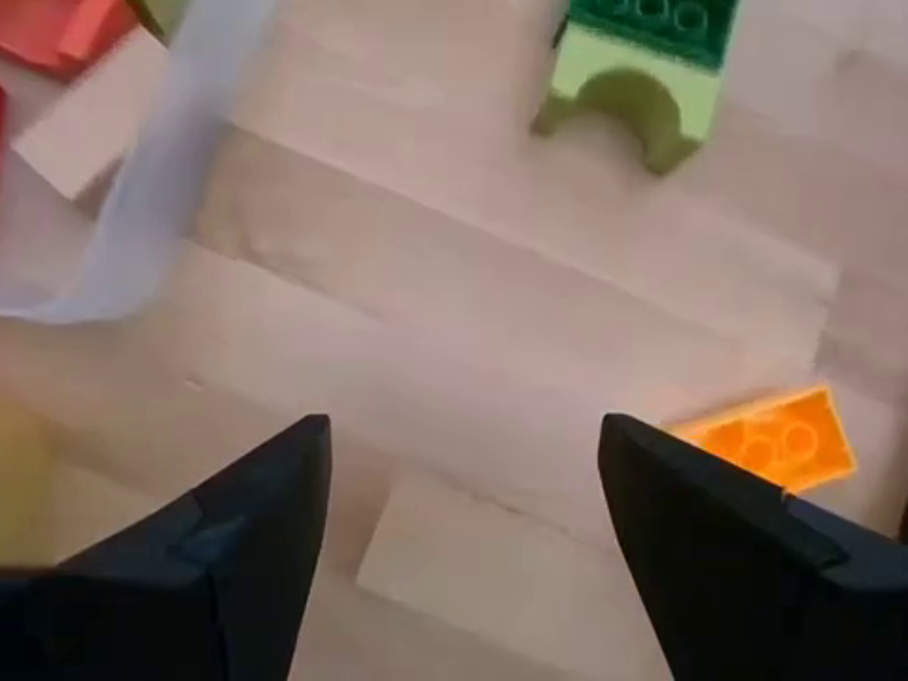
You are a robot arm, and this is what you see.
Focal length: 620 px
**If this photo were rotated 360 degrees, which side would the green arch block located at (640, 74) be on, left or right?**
right

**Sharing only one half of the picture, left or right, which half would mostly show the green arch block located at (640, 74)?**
right

